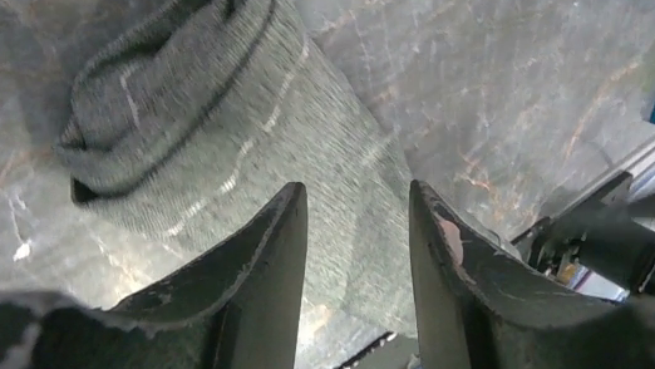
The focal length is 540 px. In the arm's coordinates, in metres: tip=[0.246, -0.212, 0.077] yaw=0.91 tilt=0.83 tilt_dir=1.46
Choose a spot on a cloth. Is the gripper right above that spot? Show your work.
Cloth: at (218, 114)
Where the gripper would land: (274, 141)
Error right in the image ~ -0.019 m
Error up in the image ~ 0.017 m
Image right, in the arm's axes = (cos(yaw), sin(yaw)) = (cos(0.91), sin(0.91)) = (0.614, 0.790)
Image up, in the arm's axes = (-sin(yaw), cos(yaw)) = (-0.790, 0.614)
Move = error right * image right + error up * image up = -0.019 * (0.614, 0.790) + 0.017 * (-0.790, 0.614) = (-0.025, -0.005) m
New position = tip + move = (0.246, -0.212) + (-0.025, -0.005) = (0.221, -0.217) m
Distance to move = sqrt((-0.025)**2 + (-0.005)**2) = 0.025 m
Lined up (within 0.02 m)? 0.025 >= 0.02, so no
